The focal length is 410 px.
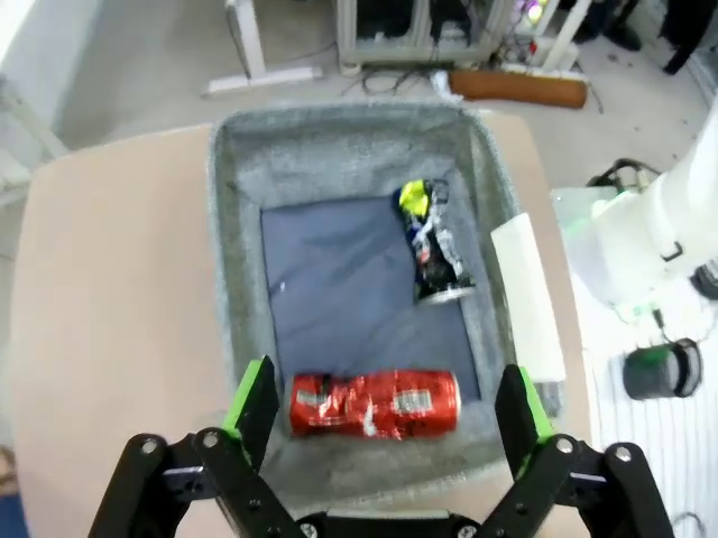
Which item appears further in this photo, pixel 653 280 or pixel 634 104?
pixel 634 104

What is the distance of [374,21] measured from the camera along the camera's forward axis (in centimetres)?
128.3

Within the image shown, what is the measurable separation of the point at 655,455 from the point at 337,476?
515 mm

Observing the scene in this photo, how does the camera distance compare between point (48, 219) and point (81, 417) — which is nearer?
point (81, 417)

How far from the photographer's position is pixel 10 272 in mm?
1273

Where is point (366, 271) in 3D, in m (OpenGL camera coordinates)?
(0.007, 0.003, -0.356)

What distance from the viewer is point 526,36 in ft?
4.545

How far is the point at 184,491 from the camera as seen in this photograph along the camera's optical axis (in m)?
0.095

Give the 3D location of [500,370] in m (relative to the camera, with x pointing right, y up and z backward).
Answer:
(0.121, -0.082, -0.328)

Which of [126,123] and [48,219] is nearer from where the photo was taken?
[48,219]

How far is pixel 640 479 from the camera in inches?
3.04

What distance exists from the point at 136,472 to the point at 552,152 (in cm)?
161.4

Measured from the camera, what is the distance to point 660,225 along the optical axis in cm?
35.3

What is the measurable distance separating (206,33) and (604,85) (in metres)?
1.867

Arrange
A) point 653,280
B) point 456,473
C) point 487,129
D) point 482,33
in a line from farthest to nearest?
point 482,33 > point 653,280 > point 487,129 > point 456,473

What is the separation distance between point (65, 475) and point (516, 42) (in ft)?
6.122

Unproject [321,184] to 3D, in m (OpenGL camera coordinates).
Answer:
(-0.034, 0.082, -0.360)

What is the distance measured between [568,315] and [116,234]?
45.6 cm

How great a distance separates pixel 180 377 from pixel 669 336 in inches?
24.62

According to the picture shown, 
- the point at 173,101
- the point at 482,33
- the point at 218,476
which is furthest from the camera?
the point at 173,101

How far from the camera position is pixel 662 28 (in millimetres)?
1728

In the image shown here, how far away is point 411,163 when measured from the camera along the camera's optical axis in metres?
0.368

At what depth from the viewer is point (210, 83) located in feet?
4.698
